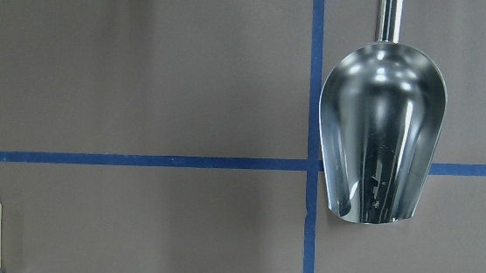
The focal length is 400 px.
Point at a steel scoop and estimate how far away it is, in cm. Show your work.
Position in the image: (381, 134)
Endpoints: (320, 98), (446, 98)
Size in the image = 446 - 320 = 126 px
Real size: about 9.5 cm
Depth = focal length * real size / size in the image = 400 * 9.5 / 126 = 30.2 cm
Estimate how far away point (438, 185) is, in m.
0.349
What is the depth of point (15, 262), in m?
0.378
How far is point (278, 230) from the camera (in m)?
0.360
